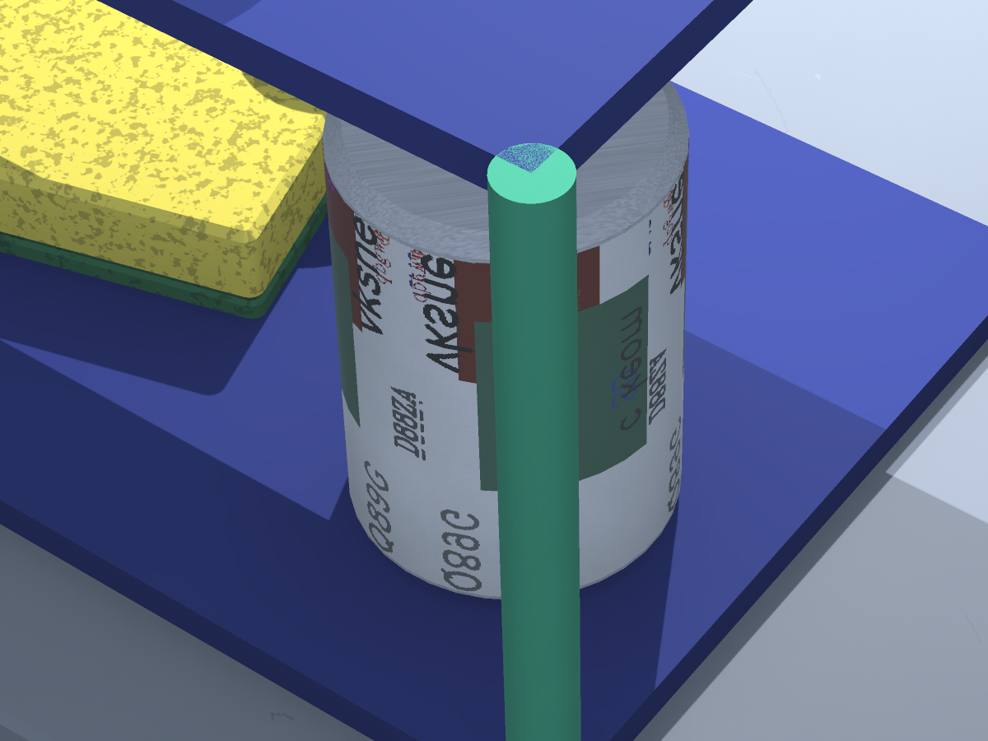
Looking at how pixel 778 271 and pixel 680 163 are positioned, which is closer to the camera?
pixel 680 163

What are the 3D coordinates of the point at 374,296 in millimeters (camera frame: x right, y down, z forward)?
(-24, -15, 710)

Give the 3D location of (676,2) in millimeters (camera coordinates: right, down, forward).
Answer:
(32, -65, 626)

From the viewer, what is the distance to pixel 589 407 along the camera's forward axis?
28.42 inches

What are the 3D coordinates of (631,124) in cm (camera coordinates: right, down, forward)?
(2.7, -4.9, 70.7)

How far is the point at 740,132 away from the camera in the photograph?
2.848 ft

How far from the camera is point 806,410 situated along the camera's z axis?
802mm

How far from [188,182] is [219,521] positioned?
86mm

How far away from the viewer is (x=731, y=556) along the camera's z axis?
772 millimetres

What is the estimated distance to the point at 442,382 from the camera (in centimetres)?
71.5

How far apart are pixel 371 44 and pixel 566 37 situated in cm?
3.4

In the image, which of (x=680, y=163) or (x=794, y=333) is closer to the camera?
(x=680, y=163)

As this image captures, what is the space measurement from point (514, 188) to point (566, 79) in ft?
0.095

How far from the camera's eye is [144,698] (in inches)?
29.92

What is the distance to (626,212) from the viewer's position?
69.2 cm

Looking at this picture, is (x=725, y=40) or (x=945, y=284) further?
(x=725, y=40)

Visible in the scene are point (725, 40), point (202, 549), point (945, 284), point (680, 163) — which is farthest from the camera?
point (725, 40)

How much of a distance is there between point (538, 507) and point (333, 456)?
0.156 meters

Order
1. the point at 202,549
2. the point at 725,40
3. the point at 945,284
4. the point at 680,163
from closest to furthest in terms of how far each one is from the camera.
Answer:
the point at 680,163
the point at 202,549
the point at 945,284
the point at 725,40

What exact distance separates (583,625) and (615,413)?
5.6cm

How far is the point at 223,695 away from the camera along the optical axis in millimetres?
760

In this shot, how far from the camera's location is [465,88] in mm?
612

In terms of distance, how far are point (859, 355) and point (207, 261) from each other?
0.152m
